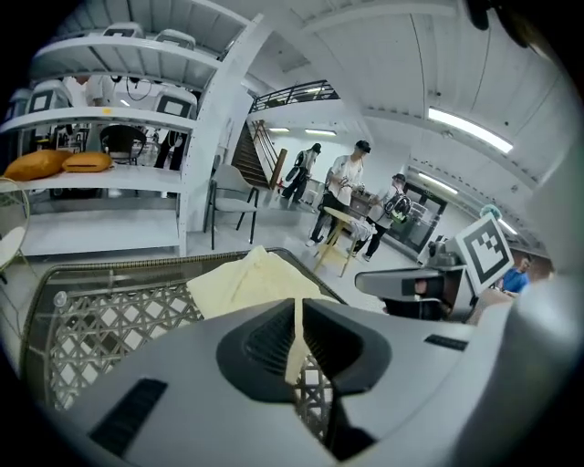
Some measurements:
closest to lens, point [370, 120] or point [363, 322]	point [363, 322]
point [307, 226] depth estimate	2.85 metres
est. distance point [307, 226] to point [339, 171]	1.42 metres
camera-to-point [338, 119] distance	2.94 metres
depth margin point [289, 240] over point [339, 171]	0.40 metres
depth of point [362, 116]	2.07 metres
